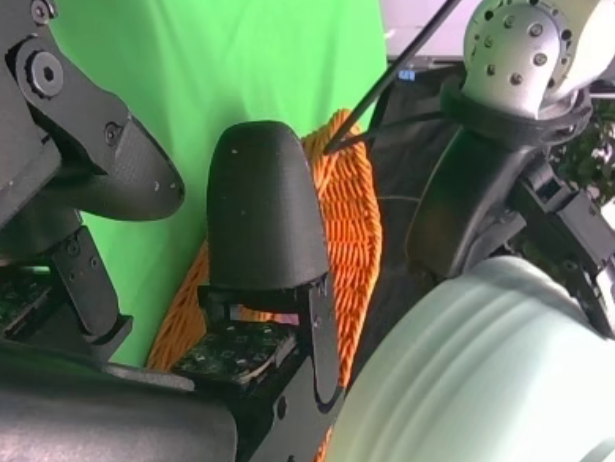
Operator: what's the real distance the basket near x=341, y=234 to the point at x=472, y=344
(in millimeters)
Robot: 263
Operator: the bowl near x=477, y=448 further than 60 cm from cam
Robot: no
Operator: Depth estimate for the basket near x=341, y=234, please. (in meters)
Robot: 0.564
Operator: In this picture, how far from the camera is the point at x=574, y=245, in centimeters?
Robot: 32.0
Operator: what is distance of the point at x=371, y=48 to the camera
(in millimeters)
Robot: 757
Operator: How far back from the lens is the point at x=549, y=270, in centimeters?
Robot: 33.9
